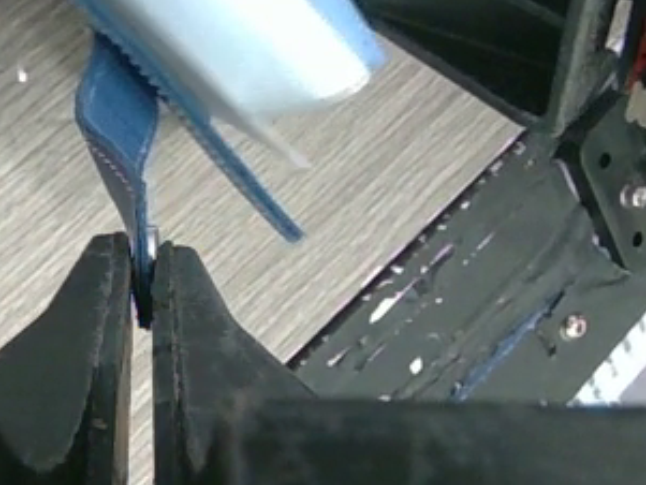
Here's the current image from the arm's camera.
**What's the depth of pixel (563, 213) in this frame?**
about 36.9 cm

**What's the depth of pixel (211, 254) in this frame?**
about 27.9 cm

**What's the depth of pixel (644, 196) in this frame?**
about 37.4 cm

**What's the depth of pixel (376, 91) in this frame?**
about 30.2 cm

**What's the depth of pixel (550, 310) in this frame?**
about 37.3 cm

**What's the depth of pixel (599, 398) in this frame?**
about 40.5 cm

